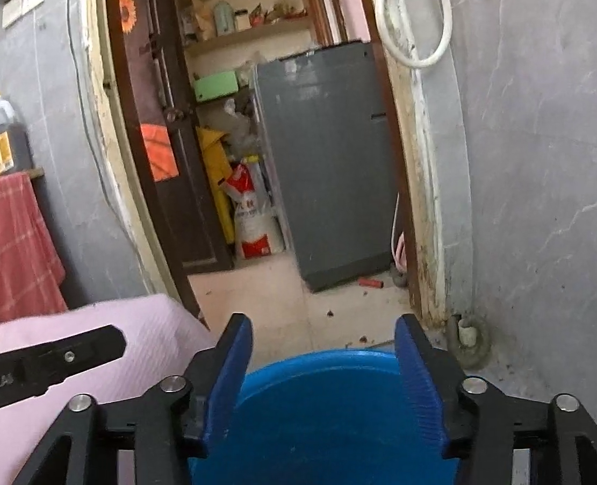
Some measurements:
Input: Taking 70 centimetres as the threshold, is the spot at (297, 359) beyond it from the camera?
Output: Nope
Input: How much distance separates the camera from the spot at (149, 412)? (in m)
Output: Roughly 0.067 metres.
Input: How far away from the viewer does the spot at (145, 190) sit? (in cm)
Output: I'd say 77.6 centimetres.
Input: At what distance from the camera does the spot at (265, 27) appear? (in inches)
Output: 65.5 inches, roughly.
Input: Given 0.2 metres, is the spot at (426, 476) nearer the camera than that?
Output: Nope
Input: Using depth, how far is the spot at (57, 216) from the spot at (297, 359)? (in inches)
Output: Estimated: 29.6 inches.
